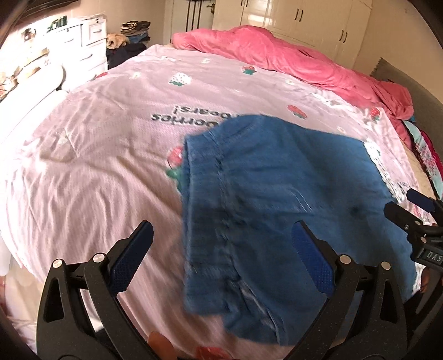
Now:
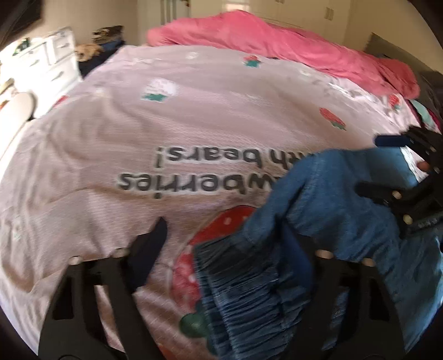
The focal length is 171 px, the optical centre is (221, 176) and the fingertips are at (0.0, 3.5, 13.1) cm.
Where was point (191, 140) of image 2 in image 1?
[194, 105]
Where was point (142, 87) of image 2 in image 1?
[168, 76]
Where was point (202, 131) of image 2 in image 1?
[201, 102]
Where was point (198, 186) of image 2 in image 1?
[193, 122]
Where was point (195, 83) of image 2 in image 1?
[204, 79]
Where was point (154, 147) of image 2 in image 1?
[174, 105]
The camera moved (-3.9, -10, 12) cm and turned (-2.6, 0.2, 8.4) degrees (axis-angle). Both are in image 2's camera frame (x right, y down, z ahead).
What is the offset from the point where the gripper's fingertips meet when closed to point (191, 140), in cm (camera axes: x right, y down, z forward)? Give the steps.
Match in image 1: (194, 105)
Lens distortion: too large to triangulate
Estimated depth ≈ 17.1 cm
Right of the camera = (x − centre x) × depth ÷ focal length = (191 − 221) × 17.1 ÷ 171 = -3.0 cm
Down from the camera = (y − centre y) × depth ÷ focal length = (140 − 176) × 17.1 ÷ 171 = -3.6 cm
Offset = (right, down, depth) − fingertips = (-3.0, -3.6, 17.1) − (0.0, 3.5, 13.1) = (-3.0, -7.1, 4.0) cm
Is that point where the fingertips would close? no
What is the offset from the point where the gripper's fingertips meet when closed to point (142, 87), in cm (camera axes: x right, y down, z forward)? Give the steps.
Match in image 1: (168, 76)
Lens distortion: too large to triangulate
Estimated depth ≈ 24.1 cm
Right of the camera ≈ -13.4 cm
Down from the camera ≈ -15.3 cm
Offset = (right, down, depth) − fingertips = (-13.4, -15.3, 24.1) − (0.0, 3.5, 13.1) = (-13.4, -18.8, 11.0) cm
Is that point where the fingertips would close? no
